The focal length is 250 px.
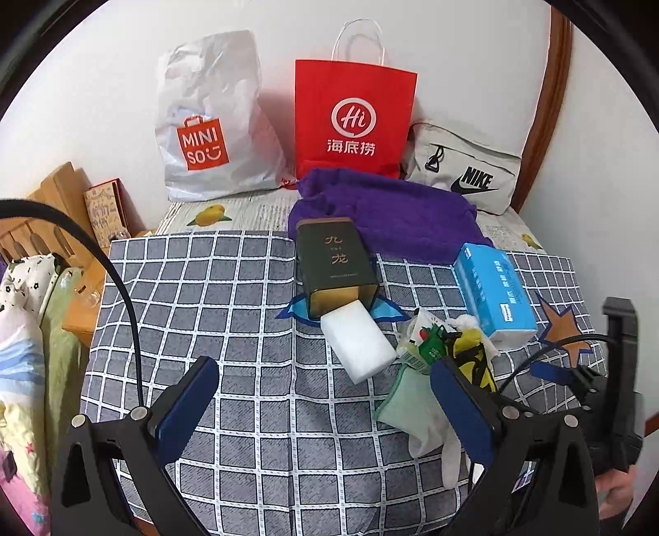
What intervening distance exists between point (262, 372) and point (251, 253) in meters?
0.176

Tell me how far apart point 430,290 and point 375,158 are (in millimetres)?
299

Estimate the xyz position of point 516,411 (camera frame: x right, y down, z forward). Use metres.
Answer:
(0.066, 0.044, 0.061)

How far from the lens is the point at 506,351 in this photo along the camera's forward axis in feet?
0.932

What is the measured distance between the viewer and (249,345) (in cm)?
27.4

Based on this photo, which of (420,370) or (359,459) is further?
(420,370)

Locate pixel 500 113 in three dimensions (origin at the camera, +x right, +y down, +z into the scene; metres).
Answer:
(0.508, -0.498, 0.466)

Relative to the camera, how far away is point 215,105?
29.8 centimetres

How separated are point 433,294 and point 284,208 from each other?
300mm

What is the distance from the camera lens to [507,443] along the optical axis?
49 mm

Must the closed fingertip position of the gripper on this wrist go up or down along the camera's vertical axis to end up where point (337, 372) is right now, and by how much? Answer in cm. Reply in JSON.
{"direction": "down", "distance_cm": 5.9}

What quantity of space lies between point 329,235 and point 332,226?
0.060 feet

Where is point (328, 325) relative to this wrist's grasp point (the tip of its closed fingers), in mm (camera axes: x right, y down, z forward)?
(4, 7, 138)

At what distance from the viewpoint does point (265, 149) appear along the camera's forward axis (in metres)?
0.412

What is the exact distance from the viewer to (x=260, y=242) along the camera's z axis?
366mm

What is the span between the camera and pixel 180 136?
0.327 metres

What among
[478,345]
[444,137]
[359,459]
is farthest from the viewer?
[444,137]

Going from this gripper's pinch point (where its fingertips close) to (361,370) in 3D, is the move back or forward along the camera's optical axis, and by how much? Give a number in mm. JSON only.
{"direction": "forward", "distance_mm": 107}

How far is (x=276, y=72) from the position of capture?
1.334 feet

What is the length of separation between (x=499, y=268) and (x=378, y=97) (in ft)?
1.195

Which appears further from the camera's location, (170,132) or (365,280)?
(170,132)

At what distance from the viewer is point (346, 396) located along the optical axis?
24.6 centimetres

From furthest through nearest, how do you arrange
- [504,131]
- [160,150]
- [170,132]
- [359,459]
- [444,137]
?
[504,131], [444,137], [160,150], [170,132], [359,459]

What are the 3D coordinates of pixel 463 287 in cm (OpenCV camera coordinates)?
(21.3, 0.2, 34.8)

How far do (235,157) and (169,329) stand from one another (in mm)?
300

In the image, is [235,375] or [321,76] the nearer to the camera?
[235,375]

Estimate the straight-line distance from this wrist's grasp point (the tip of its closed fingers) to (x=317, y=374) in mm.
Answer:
143
